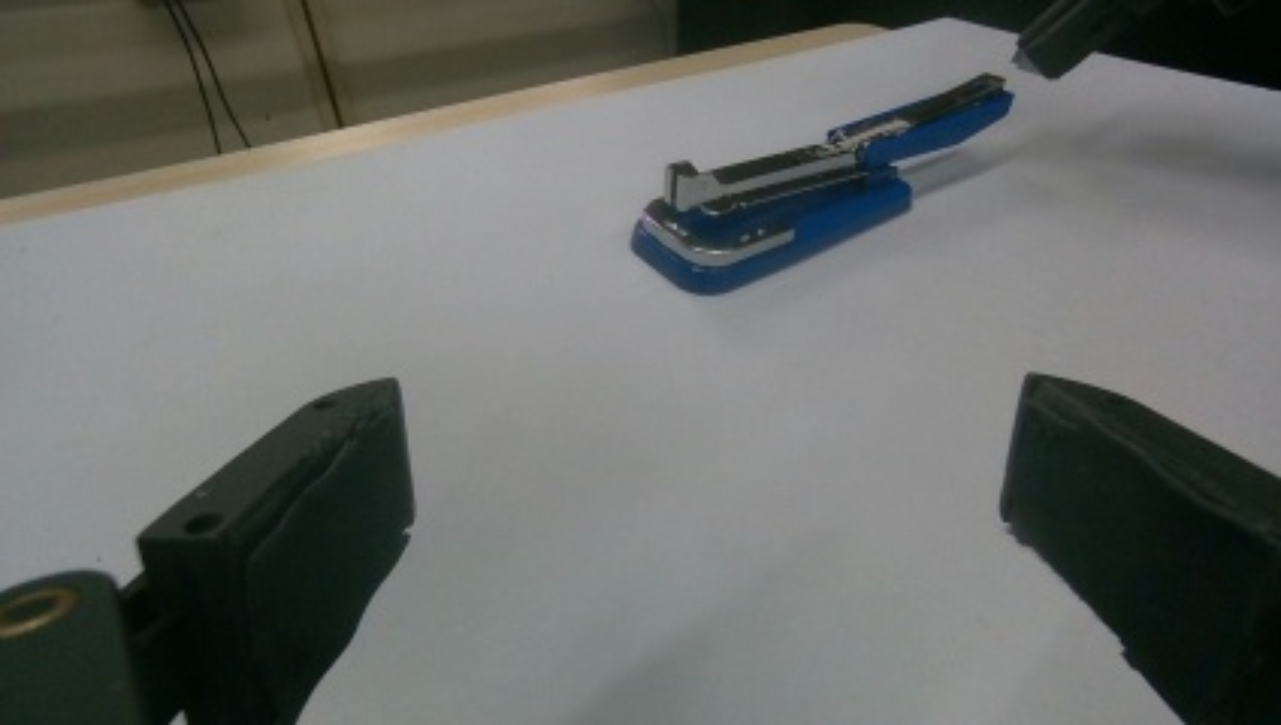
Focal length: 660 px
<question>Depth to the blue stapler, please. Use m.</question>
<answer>It's 0.260 m away.</answer>
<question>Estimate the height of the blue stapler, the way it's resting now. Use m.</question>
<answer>I'd say 0.036 m.</answer>
